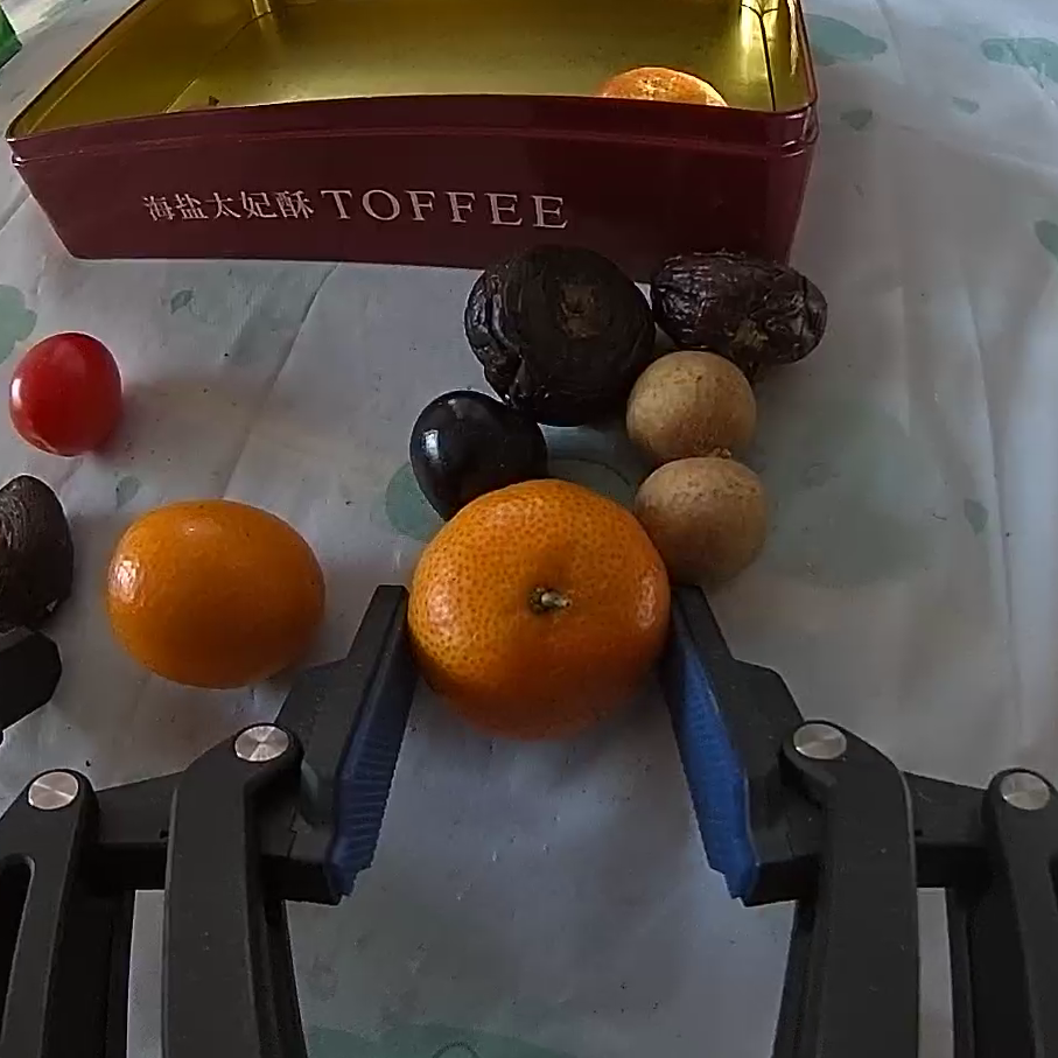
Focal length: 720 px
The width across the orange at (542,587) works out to 0.039 meters.
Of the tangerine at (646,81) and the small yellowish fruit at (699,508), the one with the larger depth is the tangerine.
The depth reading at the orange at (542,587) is 0.100 meters.
